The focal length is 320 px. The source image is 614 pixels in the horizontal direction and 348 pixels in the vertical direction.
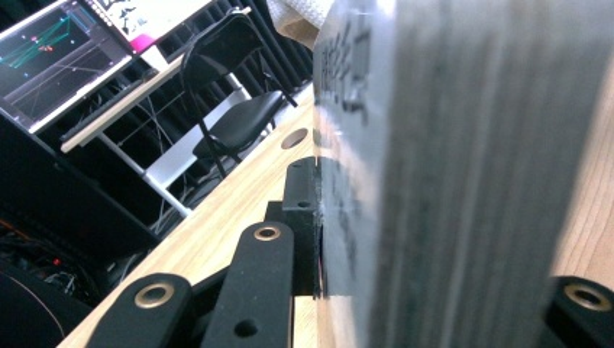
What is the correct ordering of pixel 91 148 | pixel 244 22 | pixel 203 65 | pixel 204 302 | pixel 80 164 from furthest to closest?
pixel 91 148 → pixel 80 164 → pixel 244 22 → pixel 203 65 → pixel 204 302

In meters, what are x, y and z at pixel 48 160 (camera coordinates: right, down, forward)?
(-1.096, -0.061, 1.322)

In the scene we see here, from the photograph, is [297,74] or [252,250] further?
[297,74]

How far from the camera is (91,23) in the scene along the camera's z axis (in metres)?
1.571

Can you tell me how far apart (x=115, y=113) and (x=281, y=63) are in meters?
1.379

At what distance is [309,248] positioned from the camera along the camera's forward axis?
94mm

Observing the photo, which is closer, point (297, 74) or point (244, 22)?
point (244, 22)

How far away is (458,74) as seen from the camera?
3.9 centimetres

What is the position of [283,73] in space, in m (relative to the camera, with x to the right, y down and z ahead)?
(-0.182, -0.771, 2.394)

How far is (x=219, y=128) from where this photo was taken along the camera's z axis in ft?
4.479

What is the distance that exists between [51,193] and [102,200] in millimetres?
244

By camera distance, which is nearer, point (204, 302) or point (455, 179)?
point (455, 179)

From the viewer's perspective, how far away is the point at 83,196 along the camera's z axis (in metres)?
1.425

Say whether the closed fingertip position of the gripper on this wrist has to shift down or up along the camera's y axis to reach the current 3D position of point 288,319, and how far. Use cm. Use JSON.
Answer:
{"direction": "down", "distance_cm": 1.8}

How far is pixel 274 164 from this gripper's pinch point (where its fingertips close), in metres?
0.362

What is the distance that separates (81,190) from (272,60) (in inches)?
59.29

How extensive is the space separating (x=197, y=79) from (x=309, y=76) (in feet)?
5.286

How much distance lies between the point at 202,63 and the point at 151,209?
1.176 meters

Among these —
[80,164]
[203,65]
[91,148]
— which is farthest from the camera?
[91,148]

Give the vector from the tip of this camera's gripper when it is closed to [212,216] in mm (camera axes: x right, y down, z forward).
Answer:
(-147, 53, 341)

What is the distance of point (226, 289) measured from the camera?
0.061 metres

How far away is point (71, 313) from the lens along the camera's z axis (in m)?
1.196

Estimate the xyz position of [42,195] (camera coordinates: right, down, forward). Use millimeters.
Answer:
(-1229, 94, 1449)

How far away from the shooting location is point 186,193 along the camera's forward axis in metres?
2.071

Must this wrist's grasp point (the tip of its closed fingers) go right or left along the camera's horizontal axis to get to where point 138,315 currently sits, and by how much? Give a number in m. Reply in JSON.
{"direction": "left", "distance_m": 0.040}

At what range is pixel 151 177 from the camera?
1.698 metres

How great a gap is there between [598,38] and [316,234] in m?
0.073
